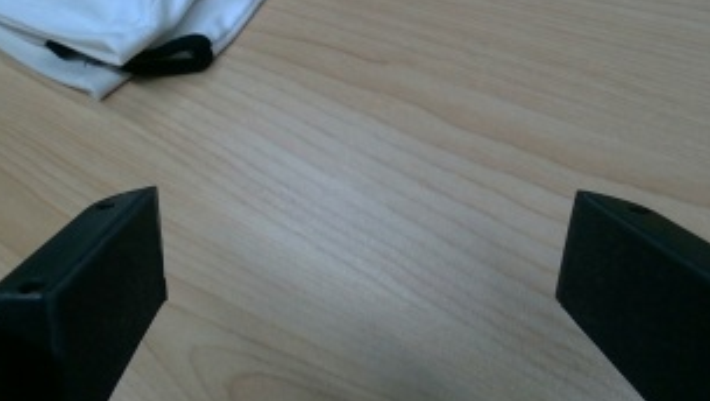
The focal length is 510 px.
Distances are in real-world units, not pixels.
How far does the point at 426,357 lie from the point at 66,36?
0.601 ft

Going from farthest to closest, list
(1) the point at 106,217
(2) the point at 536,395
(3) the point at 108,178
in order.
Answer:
(3) the point at 108,178
(2) the point at 536,395
(1) the point at 106,217

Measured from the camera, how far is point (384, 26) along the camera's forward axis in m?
0.218

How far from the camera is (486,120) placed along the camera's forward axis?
0.183 m

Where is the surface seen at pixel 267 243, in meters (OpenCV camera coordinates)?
(-0.028, 0.014, 0.161)

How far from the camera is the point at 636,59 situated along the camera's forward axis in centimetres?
19.5

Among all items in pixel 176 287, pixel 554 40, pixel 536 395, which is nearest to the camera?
pixel 536 395

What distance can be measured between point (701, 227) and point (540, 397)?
0.234 ft

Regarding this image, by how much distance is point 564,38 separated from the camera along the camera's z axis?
0.204 m

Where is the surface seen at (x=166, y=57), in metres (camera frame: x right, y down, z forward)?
(-0.079, -0.060, 0.204)

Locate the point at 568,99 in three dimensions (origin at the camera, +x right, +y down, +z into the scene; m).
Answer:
(0.076, -0.037, 0.186)

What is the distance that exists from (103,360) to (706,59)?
21.6 centimetres

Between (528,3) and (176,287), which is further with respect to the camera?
(528,3)

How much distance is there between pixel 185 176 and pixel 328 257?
6.3 centimetres

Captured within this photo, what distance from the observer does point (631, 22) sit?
20.7 centimetres

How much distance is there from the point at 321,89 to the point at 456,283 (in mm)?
94

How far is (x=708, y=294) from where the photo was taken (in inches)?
2.79

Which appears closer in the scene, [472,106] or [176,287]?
[176,287]

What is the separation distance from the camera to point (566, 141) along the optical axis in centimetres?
17.5

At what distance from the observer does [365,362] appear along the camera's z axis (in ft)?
0.453

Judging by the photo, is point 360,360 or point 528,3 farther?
point 528,3

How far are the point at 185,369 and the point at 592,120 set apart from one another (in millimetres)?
154

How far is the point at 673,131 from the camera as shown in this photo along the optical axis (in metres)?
0.175
